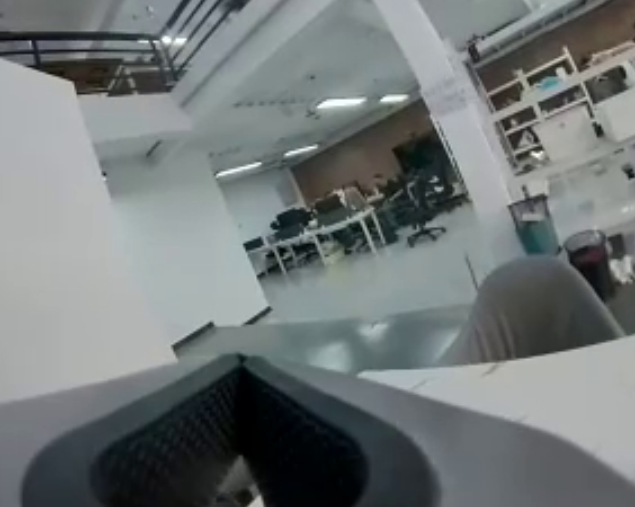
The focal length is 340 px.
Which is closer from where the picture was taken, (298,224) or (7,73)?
(7,73)

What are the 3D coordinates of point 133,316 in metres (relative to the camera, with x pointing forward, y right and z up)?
(1.136, -0.659, -0.250)

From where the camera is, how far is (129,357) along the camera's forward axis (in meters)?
1.079

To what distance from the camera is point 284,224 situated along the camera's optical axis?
5.888m

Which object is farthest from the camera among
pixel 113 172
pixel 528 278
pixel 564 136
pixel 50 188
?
pixel 113 172

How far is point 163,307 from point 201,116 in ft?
7.490

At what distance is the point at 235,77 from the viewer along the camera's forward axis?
267.9 centimetres

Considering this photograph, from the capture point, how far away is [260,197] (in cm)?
607.7

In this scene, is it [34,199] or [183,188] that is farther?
[183,188]

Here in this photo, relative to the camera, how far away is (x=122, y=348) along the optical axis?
3.516 ft

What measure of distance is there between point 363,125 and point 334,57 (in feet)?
8.776

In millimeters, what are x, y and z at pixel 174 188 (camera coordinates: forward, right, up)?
(4160, -1880, 839)

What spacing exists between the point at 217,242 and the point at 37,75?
11.658ft

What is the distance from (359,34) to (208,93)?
1676 mm

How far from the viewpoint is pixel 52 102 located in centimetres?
104.0

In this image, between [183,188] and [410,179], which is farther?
[410,179]

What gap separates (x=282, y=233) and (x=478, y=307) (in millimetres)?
5087

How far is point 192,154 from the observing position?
14.628 feet

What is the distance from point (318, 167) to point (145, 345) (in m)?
5.729

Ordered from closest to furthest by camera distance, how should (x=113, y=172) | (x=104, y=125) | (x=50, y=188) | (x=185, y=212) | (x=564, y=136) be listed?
(x=50, y=188), (x=564, y=136), (x=104, y=125), (x=113, y=172), (x=185, y=212)

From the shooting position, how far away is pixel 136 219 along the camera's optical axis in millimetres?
3716

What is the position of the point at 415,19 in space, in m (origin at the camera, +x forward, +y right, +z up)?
(1.805, 0.662, 1.406)

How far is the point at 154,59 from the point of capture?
3.212 m
